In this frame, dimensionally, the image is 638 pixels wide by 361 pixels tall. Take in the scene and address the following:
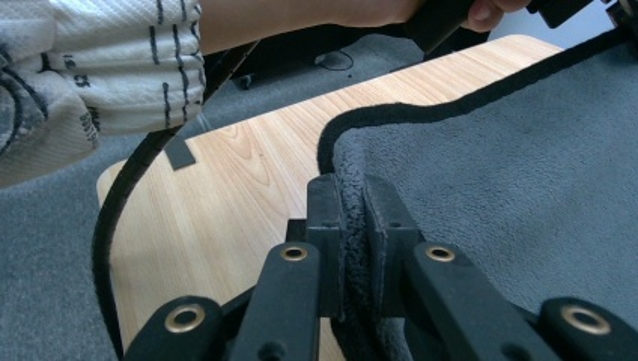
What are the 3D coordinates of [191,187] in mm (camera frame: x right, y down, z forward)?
(-108, 6, 280)

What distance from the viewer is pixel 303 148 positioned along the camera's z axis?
0.31 m

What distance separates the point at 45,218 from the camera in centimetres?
100.4

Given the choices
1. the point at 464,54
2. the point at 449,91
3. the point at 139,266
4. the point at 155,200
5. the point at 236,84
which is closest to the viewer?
the point at 139,266

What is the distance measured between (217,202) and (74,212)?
102.4 cm

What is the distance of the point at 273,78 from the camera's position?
1537 mm

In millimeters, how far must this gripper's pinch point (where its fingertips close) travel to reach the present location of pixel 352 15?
111

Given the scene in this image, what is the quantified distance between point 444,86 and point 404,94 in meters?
0.06

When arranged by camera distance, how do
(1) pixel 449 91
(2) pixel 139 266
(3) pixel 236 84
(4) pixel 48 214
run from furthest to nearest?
(3) pixel 236 84 → (4) pixel 48 214 → (1) pixel 449 91 → (2) pixel 139 266

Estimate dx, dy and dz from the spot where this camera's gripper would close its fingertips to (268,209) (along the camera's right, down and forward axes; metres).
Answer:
(-0.049, 0.017, 0.150)

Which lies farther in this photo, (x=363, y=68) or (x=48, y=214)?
(x=363, y=68)

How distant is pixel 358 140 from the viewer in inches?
5.20

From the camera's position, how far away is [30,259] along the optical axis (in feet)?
2.99

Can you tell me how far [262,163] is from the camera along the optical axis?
30.0cm

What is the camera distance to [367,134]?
136mm

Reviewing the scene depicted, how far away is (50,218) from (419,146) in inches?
48.57

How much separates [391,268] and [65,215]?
4.072ft

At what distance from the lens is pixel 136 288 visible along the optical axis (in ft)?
0.71

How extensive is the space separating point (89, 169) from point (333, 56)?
47.12 inches

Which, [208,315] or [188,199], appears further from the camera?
[188,199]

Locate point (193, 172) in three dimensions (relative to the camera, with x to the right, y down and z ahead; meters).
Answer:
(-0.112, -0.007, 0.292)

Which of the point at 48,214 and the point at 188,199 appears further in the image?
the point at 48,214

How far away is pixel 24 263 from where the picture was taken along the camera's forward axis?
0.90 metres

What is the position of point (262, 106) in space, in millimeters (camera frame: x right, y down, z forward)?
(-236, -314, 1387)

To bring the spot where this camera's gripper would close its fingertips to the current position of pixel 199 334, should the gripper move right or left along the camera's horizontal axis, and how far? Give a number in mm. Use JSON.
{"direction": "left", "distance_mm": 28}

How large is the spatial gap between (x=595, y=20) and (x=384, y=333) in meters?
1.65

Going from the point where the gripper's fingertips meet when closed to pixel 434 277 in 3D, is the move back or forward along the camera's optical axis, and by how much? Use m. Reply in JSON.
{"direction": "back", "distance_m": 0.052}
